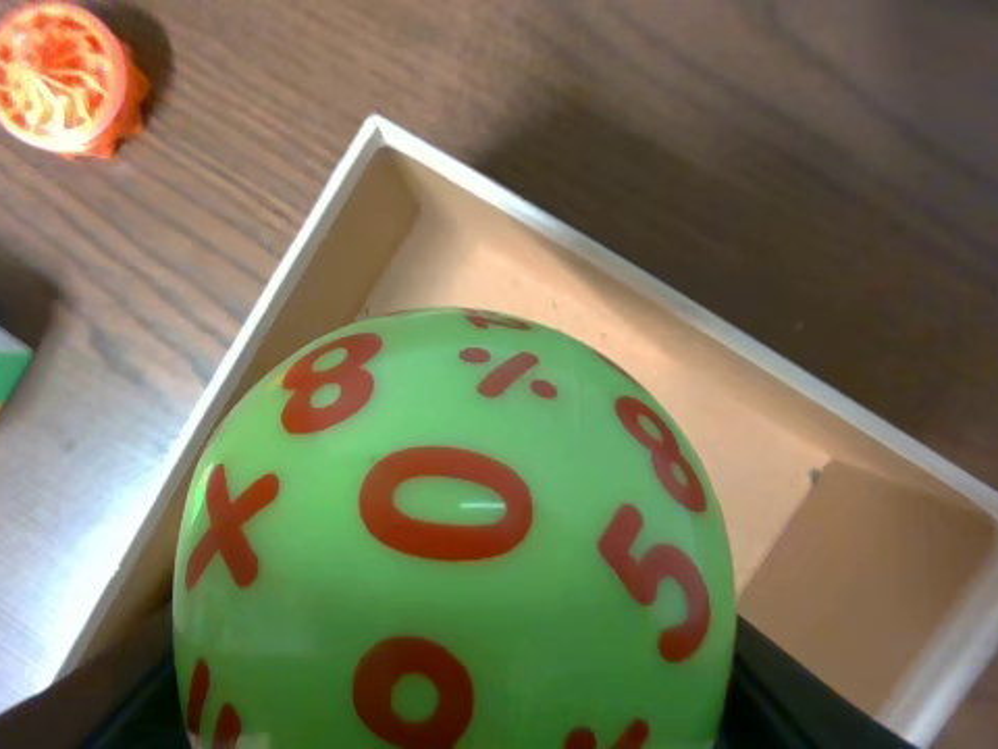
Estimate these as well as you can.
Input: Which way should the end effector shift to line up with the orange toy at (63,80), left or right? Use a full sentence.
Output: With the gripper as reference, the orange toy at (63,80) sits to the left.
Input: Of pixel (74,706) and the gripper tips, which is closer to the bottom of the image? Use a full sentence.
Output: Pixel (74,706) is nearer the bottom of the image than the gripper tips.
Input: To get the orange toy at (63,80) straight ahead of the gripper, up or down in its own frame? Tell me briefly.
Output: The gripper should go up.
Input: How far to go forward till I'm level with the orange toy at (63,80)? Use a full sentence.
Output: Measured along the approach axis, the fingertips are short of the orange toy at (63,80) by 19.1 cm.
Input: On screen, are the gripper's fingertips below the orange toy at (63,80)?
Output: Yes.
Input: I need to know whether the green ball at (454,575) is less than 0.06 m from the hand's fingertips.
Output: Yes.
